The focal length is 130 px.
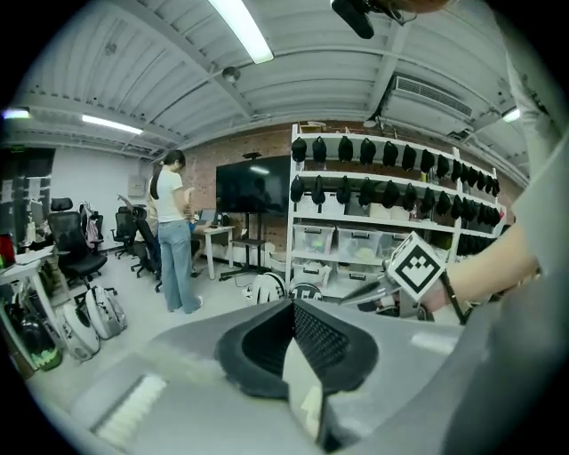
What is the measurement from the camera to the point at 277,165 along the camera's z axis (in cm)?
149.6

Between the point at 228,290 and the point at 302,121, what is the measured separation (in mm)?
2663

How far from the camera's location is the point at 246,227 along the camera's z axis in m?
1.881

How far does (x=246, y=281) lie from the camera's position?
6.016 feet

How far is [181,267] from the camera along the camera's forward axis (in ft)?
3.306

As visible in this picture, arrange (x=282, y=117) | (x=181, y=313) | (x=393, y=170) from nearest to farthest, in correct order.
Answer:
(x=181, y=313) → (x=393, y=170) → (x=282, y=117)

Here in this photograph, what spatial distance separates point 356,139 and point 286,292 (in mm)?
1663

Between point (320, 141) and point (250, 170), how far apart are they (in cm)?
93.0

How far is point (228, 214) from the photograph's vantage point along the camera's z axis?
2.228 metres

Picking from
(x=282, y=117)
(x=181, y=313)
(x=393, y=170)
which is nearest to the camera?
(x=181, y=313)

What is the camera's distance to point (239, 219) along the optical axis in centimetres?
219.2

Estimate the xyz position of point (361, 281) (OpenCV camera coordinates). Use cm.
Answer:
(79.6, 54.6, 128.4)

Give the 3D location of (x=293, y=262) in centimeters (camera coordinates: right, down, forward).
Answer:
(7.5, 35.3, 144.5)

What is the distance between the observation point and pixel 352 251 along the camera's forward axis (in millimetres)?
1247

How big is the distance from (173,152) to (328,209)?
1546 millimetres

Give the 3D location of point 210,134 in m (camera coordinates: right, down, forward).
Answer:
(-1.480, -1.854, 2.058)

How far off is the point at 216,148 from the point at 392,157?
9.180ft

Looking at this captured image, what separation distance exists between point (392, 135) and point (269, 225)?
2.366m

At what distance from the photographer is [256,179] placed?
1.607 metres

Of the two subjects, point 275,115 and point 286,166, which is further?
point 275,115

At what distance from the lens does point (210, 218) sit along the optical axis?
2013 millimetres

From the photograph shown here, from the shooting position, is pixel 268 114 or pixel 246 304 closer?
pixel 246 304

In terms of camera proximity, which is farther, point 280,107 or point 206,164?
point 206,164
